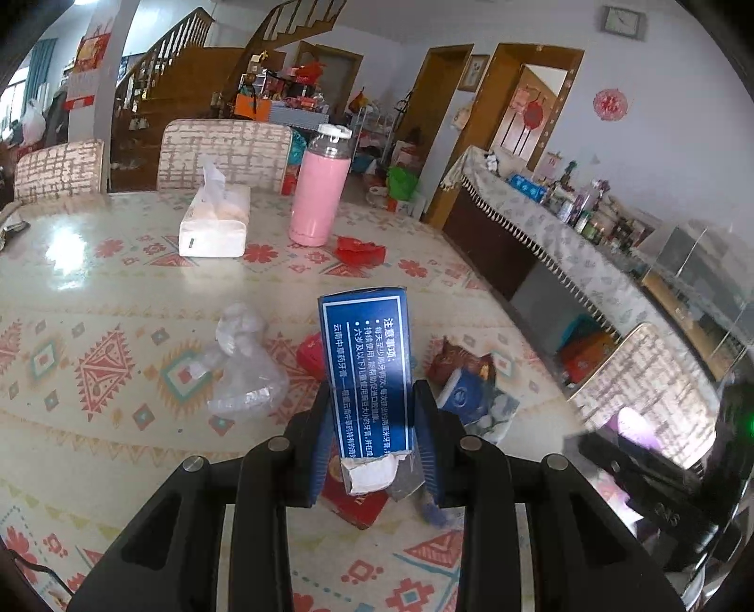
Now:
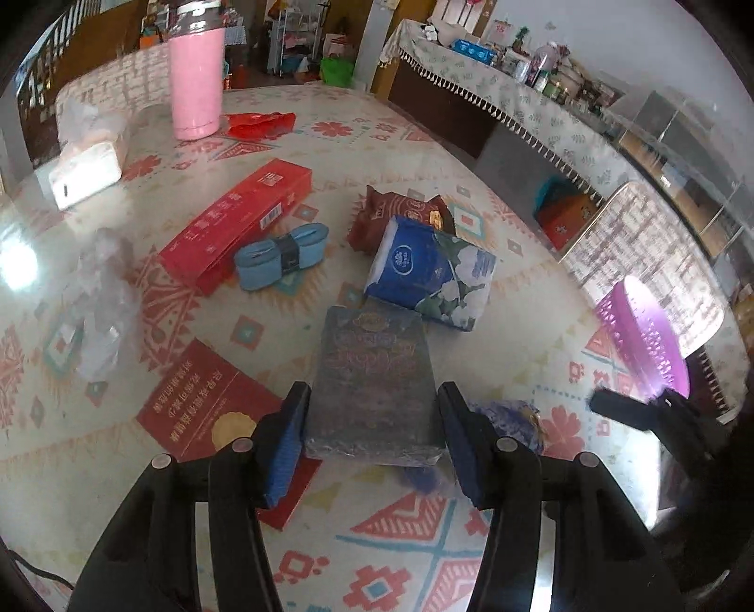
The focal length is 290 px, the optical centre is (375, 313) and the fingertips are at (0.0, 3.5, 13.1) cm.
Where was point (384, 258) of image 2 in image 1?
[450, 393]
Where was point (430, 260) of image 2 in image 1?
[477, 400]
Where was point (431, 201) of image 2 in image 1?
[484, 357]
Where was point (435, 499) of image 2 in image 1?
[458, 541]
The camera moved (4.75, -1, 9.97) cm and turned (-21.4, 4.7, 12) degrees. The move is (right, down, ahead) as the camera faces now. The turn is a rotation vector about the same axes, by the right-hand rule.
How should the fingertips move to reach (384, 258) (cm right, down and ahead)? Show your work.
Same point in image 1: (450, 393)
Lens distortion: too large to triangulate
Depth ≈ 17.4 cm
Right of the camera = (x - centre x) · depth / focal length = (384 - 375) · 17.4 / 290 = 0.5 cm
Down from the camera = (y - centre y) · depth / focal length = (258 - 313) · 17.4 / 290 = -3.3 cm
Offset = (right, down, depth) - fingertips = (0.5, -3.3, 17.4) - (0.0, 3.5, 13.1) = (0.5, -6.8, 4.3) cm
Would the fingertips close on that exact spot? no
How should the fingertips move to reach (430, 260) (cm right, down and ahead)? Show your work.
Same point in image 1: (477, 400)
Lens distortion: too large to triangulate
Depth ≈ 17.2 cm
Right of the camera = (x - centre x) · depth / focal length = (430 - 375) · 17.2 / 290 = 3.3 cm
Down from the camera = (y - centre y) · depth / focal length = (260 - 313) · 17.2 / 290 = -3.1 cm
Offset = (right, down, depth) - fingertips = (3.3, -3.1, 17.2) - (0.0, 3.5, 13.1) = (3.3, -6.6, 4.1) cm
Would the fingertips close on that exact spot? no
